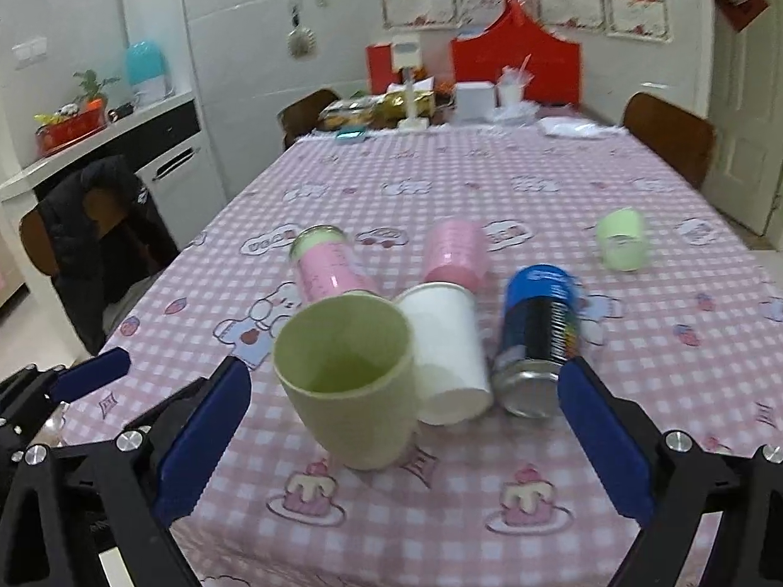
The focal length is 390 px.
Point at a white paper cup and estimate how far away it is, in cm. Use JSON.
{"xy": [451, 371], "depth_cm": 24.4}
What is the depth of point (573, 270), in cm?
40.7
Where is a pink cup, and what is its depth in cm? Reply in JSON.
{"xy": [458, 244], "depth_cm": 37.1}
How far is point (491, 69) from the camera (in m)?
1.09
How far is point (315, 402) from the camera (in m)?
0.18
